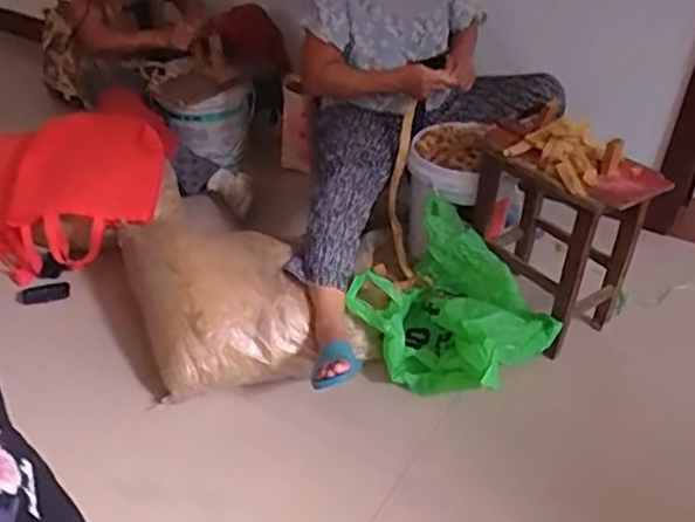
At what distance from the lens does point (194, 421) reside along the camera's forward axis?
1436mm

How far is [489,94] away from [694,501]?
4.082ft

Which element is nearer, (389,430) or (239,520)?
(239,520)

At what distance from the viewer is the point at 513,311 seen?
5.181 feet

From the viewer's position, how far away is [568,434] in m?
2.059

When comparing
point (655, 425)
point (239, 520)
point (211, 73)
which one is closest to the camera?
point (239, 520)

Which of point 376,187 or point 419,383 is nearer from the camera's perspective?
point 419,383

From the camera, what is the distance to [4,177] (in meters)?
1.811

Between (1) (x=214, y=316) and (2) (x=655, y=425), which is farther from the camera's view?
(2) (x=655, y=425)

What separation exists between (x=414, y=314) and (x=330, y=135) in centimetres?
50.5

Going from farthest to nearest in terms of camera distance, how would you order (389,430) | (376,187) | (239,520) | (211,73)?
1. (211,73)
2. (376,187)
3. (389,430)
4. (239,520)

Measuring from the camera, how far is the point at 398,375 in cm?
150.9

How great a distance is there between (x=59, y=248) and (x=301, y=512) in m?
0.969

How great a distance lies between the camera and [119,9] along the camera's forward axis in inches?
84.26

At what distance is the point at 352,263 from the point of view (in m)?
1.548

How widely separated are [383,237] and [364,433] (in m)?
0.647

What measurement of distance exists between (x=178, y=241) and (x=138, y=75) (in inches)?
33.78

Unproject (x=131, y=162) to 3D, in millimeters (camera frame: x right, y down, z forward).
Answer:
(-594, -272, 1891)

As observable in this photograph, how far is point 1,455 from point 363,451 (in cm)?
102.6

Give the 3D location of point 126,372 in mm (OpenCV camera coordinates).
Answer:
(-495, 251, 1543)

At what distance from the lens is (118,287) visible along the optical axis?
5.639 ft

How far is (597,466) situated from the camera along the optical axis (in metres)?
2.003

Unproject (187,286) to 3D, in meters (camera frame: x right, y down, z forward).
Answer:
(-0.342, 0.054, 1.475)
